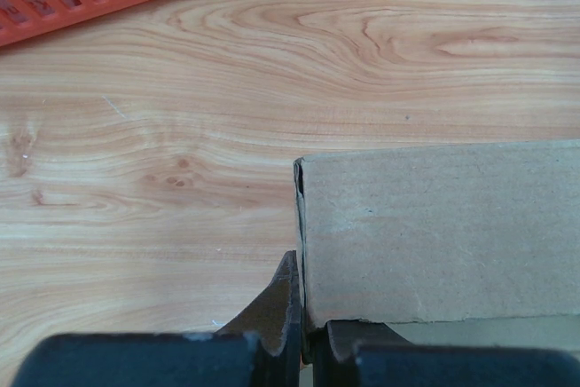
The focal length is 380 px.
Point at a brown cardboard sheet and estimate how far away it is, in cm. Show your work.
Pixel: (455, 232)
Opposite edges: (487, 144), (495, 317)
Size in the image = √((495 - 487)² + (317 - 144)²) = 173 px
Actual size ≈ 4.7 cm
Depth = focal length · actual size / size in the image = 380 · 4.7 / 173 = 10.3 cm
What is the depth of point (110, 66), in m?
0.22
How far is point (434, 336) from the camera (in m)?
0.17
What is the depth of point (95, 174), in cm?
20.3
